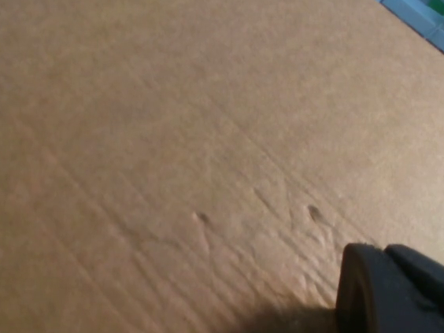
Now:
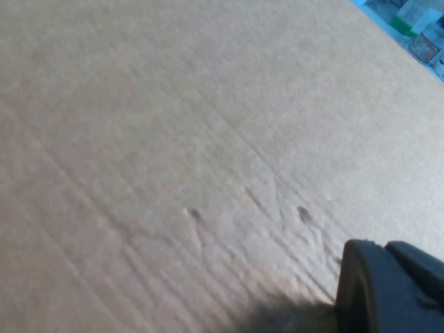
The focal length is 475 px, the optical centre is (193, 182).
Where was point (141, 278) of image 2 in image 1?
[150, 281]
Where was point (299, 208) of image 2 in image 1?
[310, 207]
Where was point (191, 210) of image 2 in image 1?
[200, 214]
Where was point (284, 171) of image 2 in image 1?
[294, 171]
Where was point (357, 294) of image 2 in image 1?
on the gripper
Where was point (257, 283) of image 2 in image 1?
[265, 282]
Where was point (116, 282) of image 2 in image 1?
[126, 286]
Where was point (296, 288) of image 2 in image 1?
[304, 286]
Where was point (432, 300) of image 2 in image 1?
on the gripper
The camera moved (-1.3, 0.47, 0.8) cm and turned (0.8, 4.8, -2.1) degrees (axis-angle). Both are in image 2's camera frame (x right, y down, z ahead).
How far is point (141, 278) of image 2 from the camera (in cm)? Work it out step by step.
Match in image 1: (150, 281)
Lens distortion: small
Without the rotation = (150, 281) rotated by (-0.8, -4.8, 2.1) degrees = (105, 287)
Shift in x = 105 − 141 = -36 px
Pixels from centre = 105 − 193 = -88 px
Depth = (focal length × move right − pixels from centre × move ahead) ÷ shift = (475 × (-1.3) − (-88) × 0.8) ÷ (-36) = (-617.5 − (-70.4)) ÷ (-36) = -547.1 ÷ (-36) = 15.2 cm
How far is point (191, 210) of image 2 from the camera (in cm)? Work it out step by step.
Match in image 1: (200, 214)
Lens distortion: small
Without the rotation = (200, 214) rotated by (-0.8, -4.8, 2.1) degrees = (159, 220)
Shift in x = 159 − 191 = -32 px
Pixels from centre = 159 − 193 = -34 px
Depth = (focal length × move right − pixels from centre × move ahead) ÷ shift = (475 × (-1.3) − (-34) × 0.8) ÷ (-32) = (-617.5 − (-27.2)) ÷ (-32) = -590.3 ÷ (-32) = 18.4 cm
